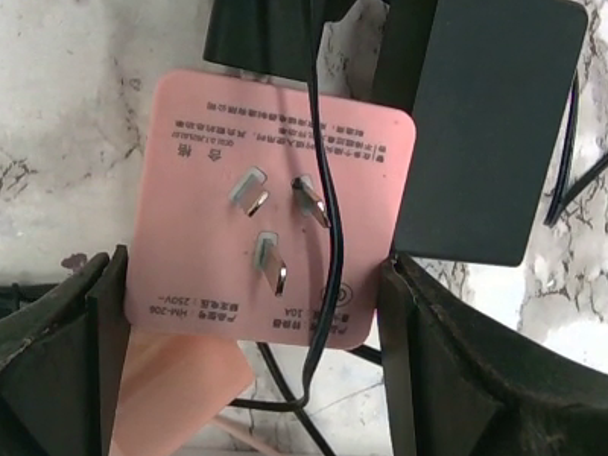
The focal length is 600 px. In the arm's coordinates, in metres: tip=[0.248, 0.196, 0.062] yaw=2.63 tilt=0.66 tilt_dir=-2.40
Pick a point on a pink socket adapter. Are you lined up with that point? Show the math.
Pink socket adapter: at (230, 250)
Going straight down, the gripper lands at: (261, 272)
Gap right in the image ≈ -0.008 m
Gap up in the image ≈ 0.010 m
Image right, in the arm's axes = (cos(yaw), sin(yaw)) = (cos(2.63), sin(2.63)) = (-0.872, 0.490)
Image up, in the arm's axes = (-sin(yaw), cos(yaw)) = (-0.490, -0.872)
Move = gap right × image right + gap up × image up = -0.008 × (-0.872, 0.490) + 0.010 × (-0.490, -0.872) = (0.002, -0.013) m
New position = tip + move = (0.248, 0.196) + (0.002, -0.013) = (0.250, 0.183) m
Length of the move = √(0.002² + (-0.013)²) = 0.013 m
Lined up (within 0.02 m)? 0.013 < 0.02, so yes
